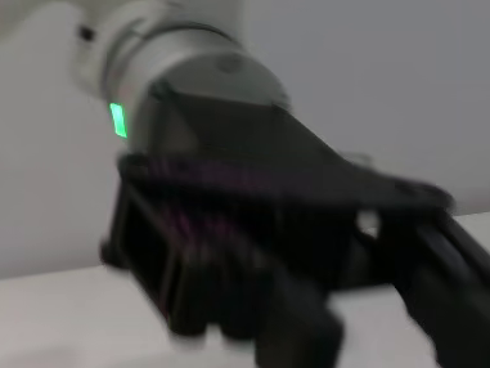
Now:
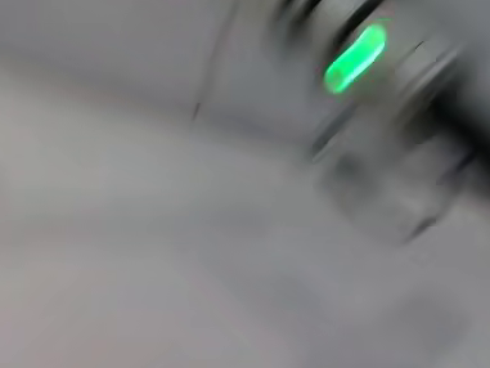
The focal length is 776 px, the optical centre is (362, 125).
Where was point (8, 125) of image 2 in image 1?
[54, 265]
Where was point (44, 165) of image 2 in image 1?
[96, 289]
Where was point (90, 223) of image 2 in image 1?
[150, 327]
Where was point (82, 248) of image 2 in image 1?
[149, 352]
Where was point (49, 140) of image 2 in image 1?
[95, 266]
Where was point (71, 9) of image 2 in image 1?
[72, 143]
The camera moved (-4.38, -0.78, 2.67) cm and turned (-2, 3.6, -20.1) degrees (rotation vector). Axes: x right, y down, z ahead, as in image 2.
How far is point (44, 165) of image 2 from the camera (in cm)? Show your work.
In image 1: (96, 289)
Lens distortion: small
Without the rotation = (96, 289) rotated by (2, -3.6, 20.1) degrees = (6, 153)
Shift in x = 6 − 44 = -38 px
Pixels from centre = 6 − 362 = -356 px
Depth = (focal length × move right − pixels from centre × move ahead) ÷ shift = (776 × (-4.38) − (-356) × 2.67) ÷ (-38) = (-3398.88 − (-950.52)) ÷ (-38) = -2448.36 ÷ (-38) = 64.4 cm
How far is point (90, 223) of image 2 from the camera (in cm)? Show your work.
In image 1: (150, 327)
Lens distortion: small
Without the rotation = (150, 327) rotated by (2, -3.6, 20.1) degrees = (46, 208)
Shift in x = 46 − 90 = -44 px
Pixels from centre = 46 − 362 = -316 px
Depth = (focal length × move right − pixels from centre × move ahead) ÷ shift = (776 × (-4.38) − (-316) × 2.67) ÷ (-44) = (-3398.88 − (-843.72)) ÷ (-44) = -2555.16 ÷ (-44) = 58.1 cm
